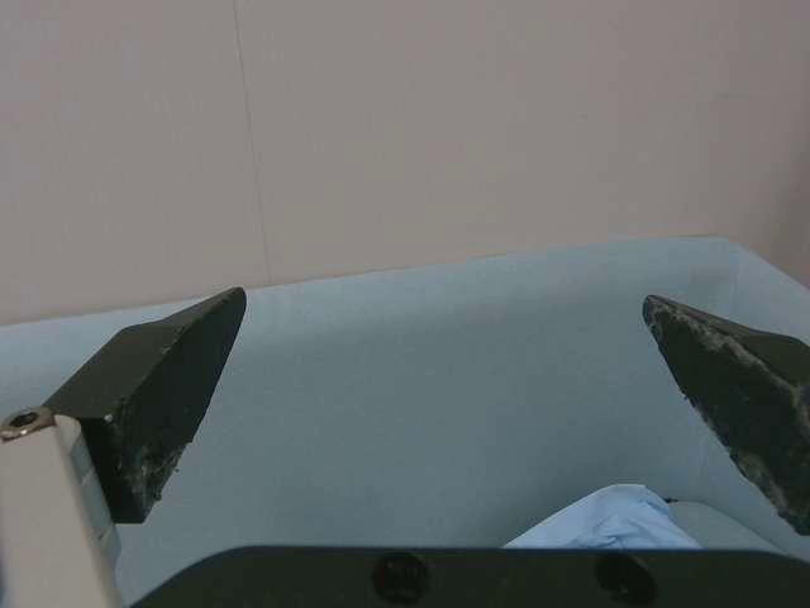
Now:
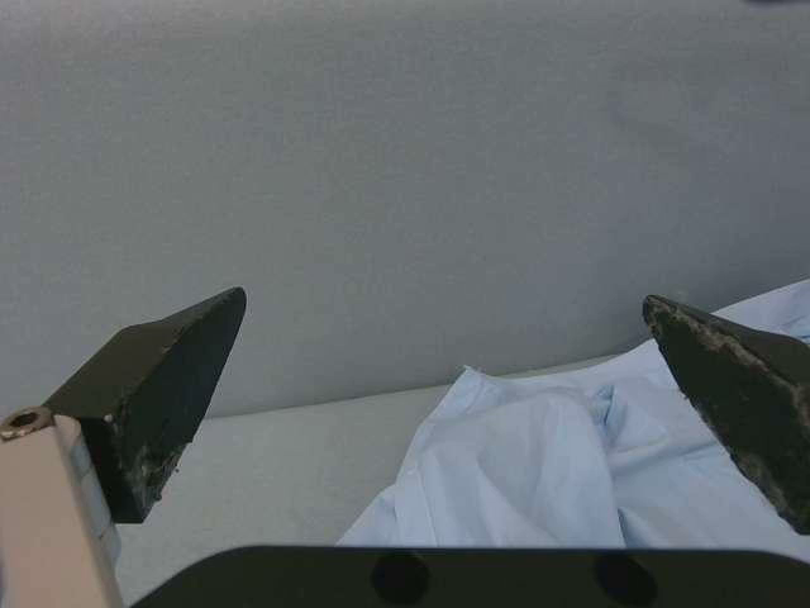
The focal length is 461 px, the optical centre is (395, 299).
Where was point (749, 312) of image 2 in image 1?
hidden
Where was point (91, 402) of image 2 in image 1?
on the gripper
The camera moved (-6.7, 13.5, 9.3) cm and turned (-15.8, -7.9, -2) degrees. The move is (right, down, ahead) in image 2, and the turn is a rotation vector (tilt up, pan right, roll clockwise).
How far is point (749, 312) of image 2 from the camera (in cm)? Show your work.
Same point in image 1: hidden, so can't triangulate
Depth ~ 44.8 cm
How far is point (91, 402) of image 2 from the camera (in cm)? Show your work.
Same point in image 1: it moves with the camera, so can't triangulate
Depth ~ 7.4 cm
